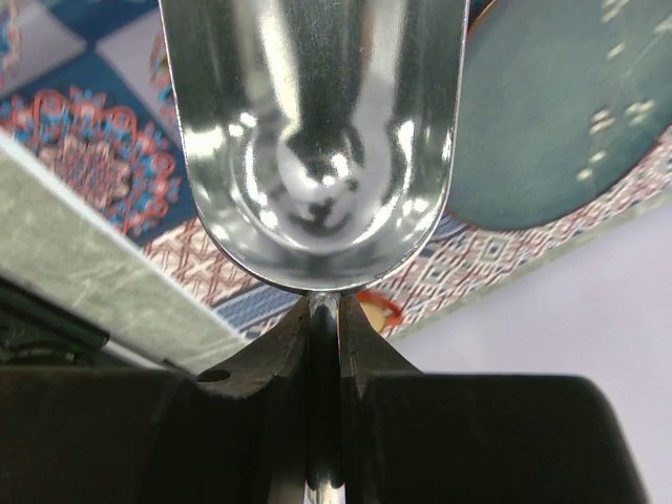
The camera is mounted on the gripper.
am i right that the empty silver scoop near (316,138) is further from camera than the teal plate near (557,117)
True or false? False.
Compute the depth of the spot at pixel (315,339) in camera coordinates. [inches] 4.0 in.
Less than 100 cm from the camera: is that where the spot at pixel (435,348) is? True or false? True.
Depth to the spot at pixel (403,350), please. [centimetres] 49.6 cm.
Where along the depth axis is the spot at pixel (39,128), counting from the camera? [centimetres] 23.3 cm.
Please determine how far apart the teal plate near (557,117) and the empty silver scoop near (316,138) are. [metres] 0.274 m.
